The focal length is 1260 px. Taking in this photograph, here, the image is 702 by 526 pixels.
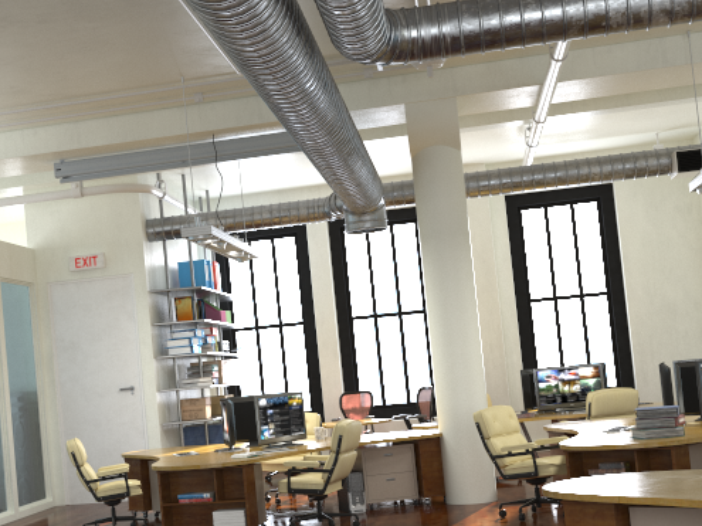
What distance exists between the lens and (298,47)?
7.74 metres

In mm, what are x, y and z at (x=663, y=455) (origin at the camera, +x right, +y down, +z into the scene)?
(2355, 1489, 10107)

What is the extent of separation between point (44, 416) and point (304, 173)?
5.34m

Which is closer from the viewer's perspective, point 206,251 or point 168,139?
point 168,139

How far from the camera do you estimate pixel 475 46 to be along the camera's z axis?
8121mm

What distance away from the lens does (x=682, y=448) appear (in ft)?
32.6

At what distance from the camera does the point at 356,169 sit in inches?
484

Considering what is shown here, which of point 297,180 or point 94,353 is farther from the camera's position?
point 297,180

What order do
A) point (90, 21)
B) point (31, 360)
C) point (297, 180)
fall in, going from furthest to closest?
point (297, 180), point (31, 360), point (90, 21)

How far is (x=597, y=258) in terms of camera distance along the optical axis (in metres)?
27.8

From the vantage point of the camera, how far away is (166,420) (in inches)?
665

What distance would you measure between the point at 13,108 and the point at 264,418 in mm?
4089

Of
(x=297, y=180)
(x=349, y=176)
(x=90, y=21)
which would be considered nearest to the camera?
(x=90, y=21)

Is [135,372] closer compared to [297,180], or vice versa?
[135,372]

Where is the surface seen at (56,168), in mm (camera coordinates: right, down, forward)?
(-3327, -1086, 13983)

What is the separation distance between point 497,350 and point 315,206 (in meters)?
4.42

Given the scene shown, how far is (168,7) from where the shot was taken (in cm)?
991

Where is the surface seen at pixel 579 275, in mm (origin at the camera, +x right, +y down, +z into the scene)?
(3430, 212, 20099)

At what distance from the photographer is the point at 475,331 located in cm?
1337

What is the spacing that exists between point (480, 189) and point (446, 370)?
336 centimetres

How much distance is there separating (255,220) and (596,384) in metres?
4.75

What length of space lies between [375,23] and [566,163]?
878 centimetres

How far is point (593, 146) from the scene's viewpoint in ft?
63.7
